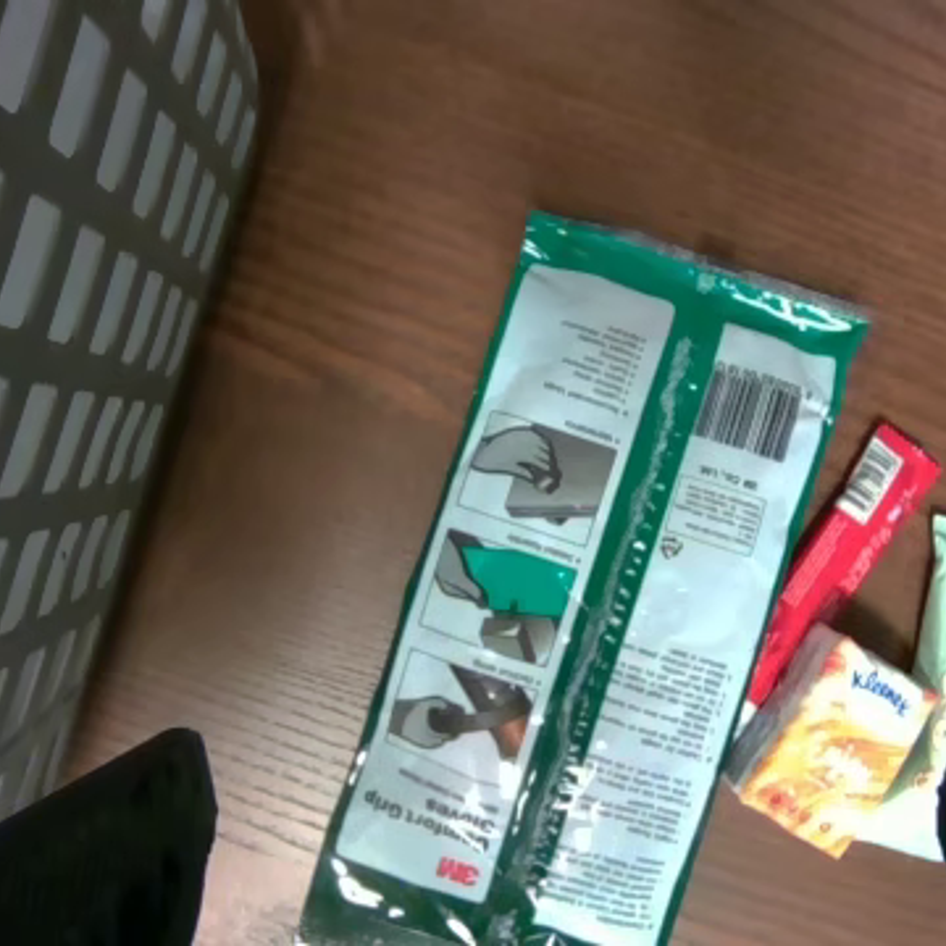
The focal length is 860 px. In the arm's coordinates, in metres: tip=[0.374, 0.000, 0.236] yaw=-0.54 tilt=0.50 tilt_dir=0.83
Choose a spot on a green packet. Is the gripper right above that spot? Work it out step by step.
Green packet: at (658, 395)
Going straight down, the gripper lands at: (506, 583)
Offset right in the image: about 0.056 m
Offset up in the image: about 0.071 m
Image right, in the arm's axes = (cos(yaw), sin(yaw)) = (cos(-0.54), sin(-0.54)) = (0.858, -0.514)
Image up, in the arm's axes = (-sin(yaw), cos(yaw)) = (0.514, 0.858)
Move = offset right * image right + offset up * image up = 0.056 * (0.858, -0.514) + 0.071 * (0.514, 0.858) = (0.085, 0.032) m
New position = tip + move = (0.374, 0.000) + (0.085, 0.032) = (0.459, 0.032) m
Length of the move = sqrt(0.085^2 + 0.032^2) = 0.091 m
Lined up (within 0.02 m)? 0.091 >= 0.02, so no
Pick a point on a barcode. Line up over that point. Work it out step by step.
Barcode: at (752, 405)
Going straight down, the gripper lands at: (506, 583)
Offset right in the image: about 0.093 m
Offset up in the image: about 0.068 m
Image right, in the arm's axes = (cos(yaw), sin(yaw)) = (cos(-0.54), sin(-0.54)) = (0.858, -0.514)
Image up, in the arm's axes = (-sin(yaw), cos(yaw)) = (0.514, 0.858)
Move = offset right * image right + offset up * image up = 0.093 * (0.858, -0.514) + 0.068 * (0.514, 0.858) = (0.115, 0.011) m
New position = tip + move = (0.374, 0.000) + (0.115, 0.011) = (0.489, 0.011) m
Length of the move = sqrt(0.115^2 + 0.011^2) = 0.116 m
Lined up to begin with (within 0.02 m)? 0.116 >= 0.02, so no
